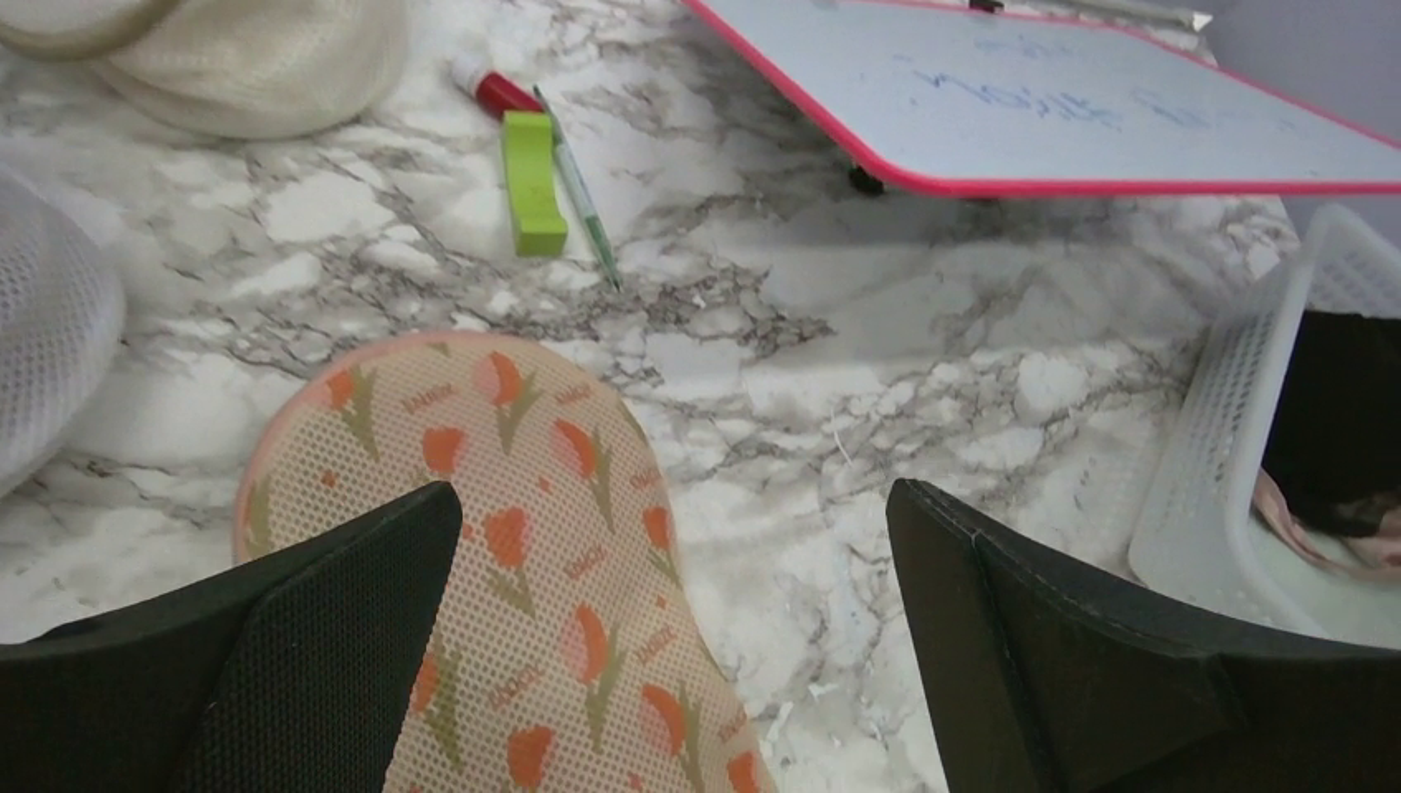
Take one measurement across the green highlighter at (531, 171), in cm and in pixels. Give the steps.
Physical span ~ 7.9 cm
Opposite edges: (523, 112), (544, 254)
Apparent span = sqrt((544 - 523)**2 + (254 - 112)**2) = 144 px
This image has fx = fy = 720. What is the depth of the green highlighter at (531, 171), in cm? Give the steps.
Distance from the camera = focal length * physical span / apparent span = 720 * 7.9 / 144 = 39.5 cm
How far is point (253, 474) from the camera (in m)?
0.264
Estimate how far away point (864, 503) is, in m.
0.415
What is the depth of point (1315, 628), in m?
0.360
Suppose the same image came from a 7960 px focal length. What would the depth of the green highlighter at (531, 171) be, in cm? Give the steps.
Distance from the camera = focal length * physical span / apparent span = 7960 * 7.9 / 144 = 436.7 cm
